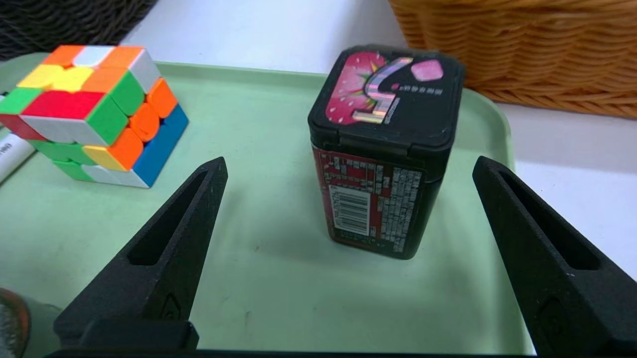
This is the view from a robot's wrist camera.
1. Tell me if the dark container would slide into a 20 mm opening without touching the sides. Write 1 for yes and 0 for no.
0
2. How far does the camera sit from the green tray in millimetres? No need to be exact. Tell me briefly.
Approximately 156 mm.
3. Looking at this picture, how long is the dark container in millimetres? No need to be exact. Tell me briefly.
88 mm end to end.
